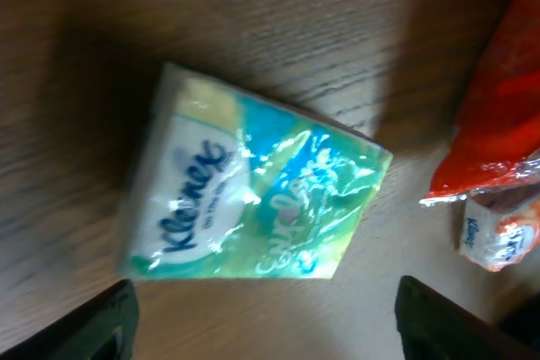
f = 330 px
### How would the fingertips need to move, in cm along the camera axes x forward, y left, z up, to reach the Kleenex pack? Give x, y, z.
(-1.1, 0.2, 3.4)

